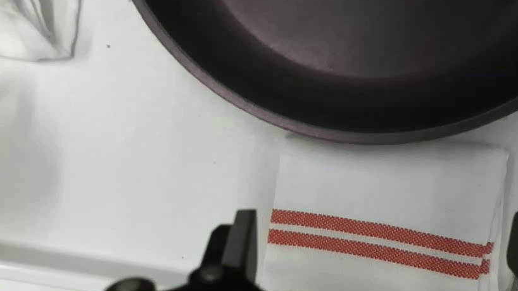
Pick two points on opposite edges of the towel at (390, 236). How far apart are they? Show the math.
Physical size ≈ 14.8 cm
Endpoints: (268, 231), (498, 241)
Size in the image = √((498 − 268)² + (241 − 231)²) = 230 px
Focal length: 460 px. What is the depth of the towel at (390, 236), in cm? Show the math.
Distance = focal length × physical size / size in the image = 460 × 14.8 / 230 = 29.6 cm
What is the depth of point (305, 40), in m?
0.301
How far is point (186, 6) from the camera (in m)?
0.286
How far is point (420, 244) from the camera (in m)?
0.300
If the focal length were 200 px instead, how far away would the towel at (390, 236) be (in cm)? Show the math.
Distance = focal length × physical size / size in the image = 200 × 14.8 / 230 = 12.9 cm
